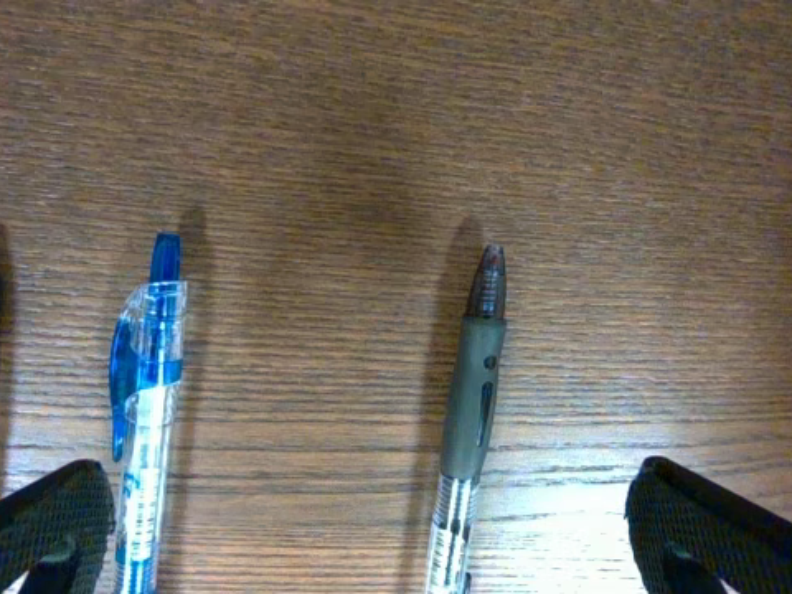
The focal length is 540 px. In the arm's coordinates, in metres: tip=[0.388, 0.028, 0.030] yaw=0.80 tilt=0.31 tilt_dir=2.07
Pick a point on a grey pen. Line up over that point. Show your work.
Grey pen: pixel (474, 381)
Where the gripper would land: (360, 407)
Offset right in the picture ~ 0.026 m
Offset up in the picture ~ 0.010 m
Picture right, in the arm's axes = (cos(yaw), sin(yaw)) = (cos(0.80), sin(0.80)) = (0.697, 0.717)
Picture up, in the arm's axes = (-sin(yaw), cos(yaw)) = (-0.717, 0.697)
Move = offset right * picture right + offset up * picture up = 0.026 * (0.697, 0.717) + 0.010 * (-0.717, 0.697) = (0.011, 0.026) m
Target = tip + move = (0.388, 0.028) + (0.011, 0.026) = (0.399, 0.054) m
Length of the move = sqrt(0.011**2 + 0.026**2) = 0.028 m
Lined up already (within 0.02 m)? 0.028 >= 0.02, so no
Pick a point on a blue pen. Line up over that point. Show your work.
Blue pen: pixel (149, 332)
Where the gripper would land: (360, 407)
Offset right in the picture ~ -0.047 m
Offset up in the picture ~ 0.023 m
Picture right, in the arm's axes = (cos(yaw), sin(yaw)) = (cos(0.80), sin(0.80)) = (0.697, 0.717)
Picture up, in the arm's axes = (-sin(yaw), cos(yaw)) = (-0.717, 0.697)
Move = offset right * picture right + offset up * picture up = -0.047 * (0.697, 0.717) + 0.023 * (-0.717, 0.697) = (-0.049, -0.018) m
Target = tip + move = (0.388, 0.028) + (-0.049, -0.018) = (0.339, 0.010) m
Length of the move = sqrt((-0.049)**2 + (-0.018)**2) = 0.052 m
Lined up already (within 0.02 m)? 0.052 >= 0.02, so no
